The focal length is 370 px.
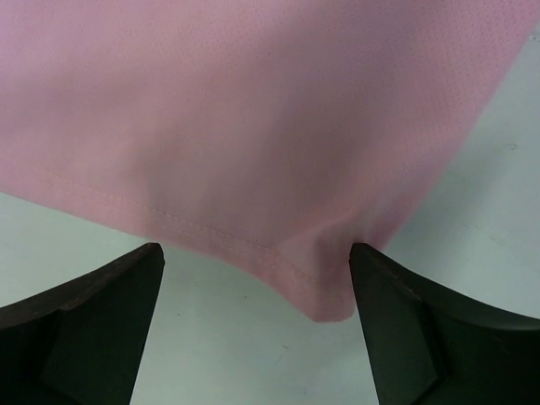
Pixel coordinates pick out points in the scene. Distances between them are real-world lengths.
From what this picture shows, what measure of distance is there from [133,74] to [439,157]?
11.3cm

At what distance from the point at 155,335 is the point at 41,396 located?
0.534 ft

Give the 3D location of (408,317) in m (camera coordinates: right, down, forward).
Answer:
(0.034, 0.028, 0.087)

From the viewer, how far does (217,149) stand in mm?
143

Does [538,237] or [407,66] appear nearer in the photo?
[407,66]

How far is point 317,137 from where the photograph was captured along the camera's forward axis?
0.13 meters

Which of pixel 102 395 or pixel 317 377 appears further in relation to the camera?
pixel 317 377

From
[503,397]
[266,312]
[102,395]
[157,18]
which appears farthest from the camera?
[266,312]

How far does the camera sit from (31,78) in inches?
5.67

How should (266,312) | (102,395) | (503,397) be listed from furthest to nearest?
(266,312), (102,395), (503,397)

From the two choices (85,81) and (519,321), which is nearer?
(519,321)

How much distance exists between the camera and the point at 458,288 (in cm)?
15.5

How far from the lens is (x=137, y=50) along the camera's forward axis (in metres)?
0.13

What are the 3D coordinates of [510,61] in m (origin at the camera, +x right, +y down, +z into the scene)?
(0.070, -0.041, 0.106)

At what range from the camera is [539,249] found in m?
0.14

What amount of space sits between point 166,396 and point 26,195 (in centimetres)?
17.9

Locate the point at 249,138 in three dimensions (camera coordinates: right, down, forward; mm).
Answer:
(-7, -24, 137)

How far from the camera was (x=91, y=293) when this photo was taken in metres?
0.09

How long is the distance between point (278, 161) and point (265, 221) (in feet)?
0.10

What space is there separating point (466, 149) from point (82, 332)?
128 millimetres

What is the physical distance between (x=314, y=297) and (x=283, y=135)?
0.266ft

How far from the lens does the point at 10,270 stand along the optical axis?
8.75 inches

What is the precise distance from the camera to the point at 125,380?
111 mm
